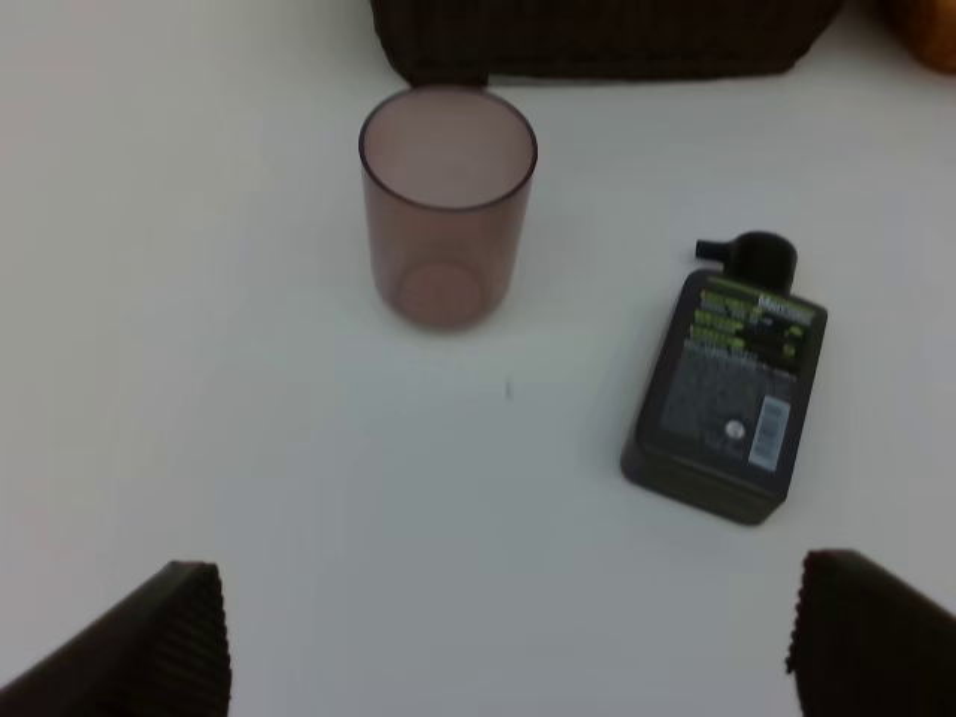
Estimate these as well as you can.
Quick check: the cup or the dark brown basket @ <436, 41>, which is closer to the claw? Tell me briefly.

My pick is the cup.

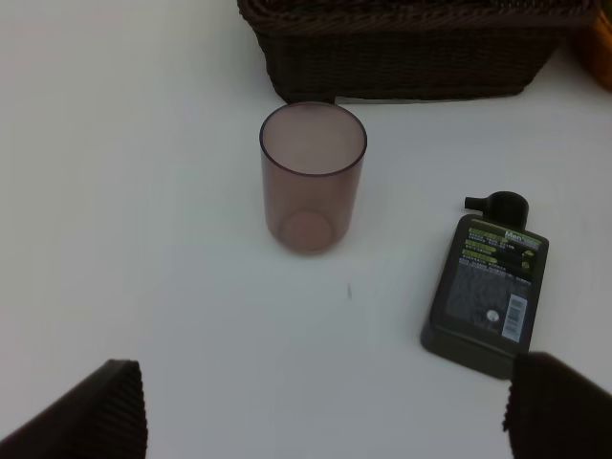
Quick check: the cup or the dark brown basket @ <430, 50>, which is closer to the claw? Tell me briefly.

My pick is the cup.

